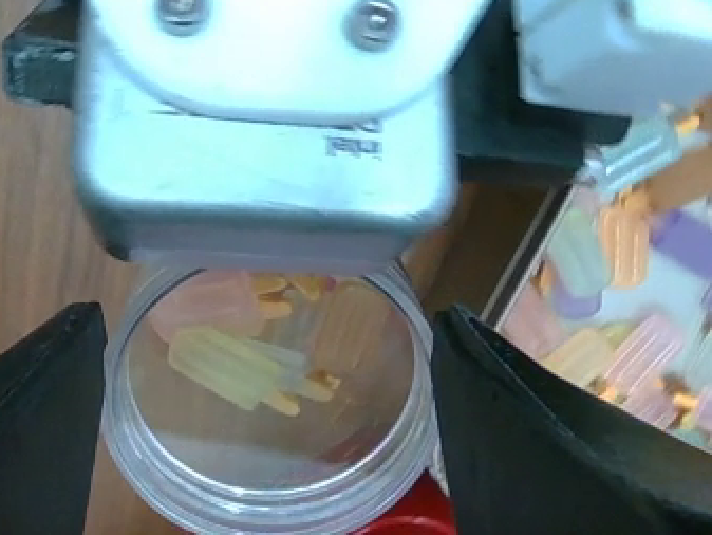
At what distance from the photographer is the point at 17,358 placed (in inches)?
4.38

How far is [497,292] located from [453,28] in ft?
0.468

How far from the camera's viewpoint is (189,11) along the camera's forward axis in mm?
82

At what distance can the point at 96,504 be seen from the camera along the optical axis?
0.995ft

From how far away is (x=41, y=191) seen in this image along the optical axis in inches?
10.25

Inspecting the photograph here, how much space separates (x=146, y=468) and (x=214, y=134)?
103 mm

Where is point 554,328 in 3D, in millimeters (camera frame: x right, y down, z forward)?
(64, 19, 278)

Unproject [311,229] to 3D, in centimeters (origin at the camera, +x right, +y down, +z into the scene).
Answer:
(-0.5, -0.4, 8.7)

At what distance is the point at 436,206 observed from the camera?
8.7 cm

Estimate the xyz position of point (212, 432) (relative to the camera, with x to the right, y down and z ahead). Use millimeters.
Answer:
(-32, 36, 184)

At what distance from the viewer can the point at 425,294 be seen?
0.281 metres

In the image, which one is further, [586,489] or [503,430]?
[503,430]

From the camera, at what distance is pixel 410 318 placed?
6.50 inches

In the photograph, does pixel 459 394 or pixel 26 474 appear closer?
pixel 26 474

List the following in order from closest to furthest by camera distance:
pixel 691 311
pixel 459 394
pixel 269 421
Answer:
pixel 459 394 < pixel 269 421 < pixel 691 311

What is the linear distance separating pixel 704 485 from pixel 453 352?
60 millimetres

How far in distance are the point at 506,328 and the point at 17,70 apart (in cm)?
18.4

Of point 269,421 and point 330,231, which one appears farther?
point 269,421

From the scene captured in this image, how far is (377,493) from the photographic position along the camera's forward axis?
16.6 cm

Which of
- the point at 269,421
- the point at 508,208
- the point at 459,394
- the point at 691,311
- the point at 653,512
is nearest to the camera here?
the point at 653,512

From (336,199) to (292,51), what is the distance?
16mm

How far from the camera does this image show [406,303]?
164 mm

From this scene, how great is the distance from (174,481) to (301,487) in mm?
26
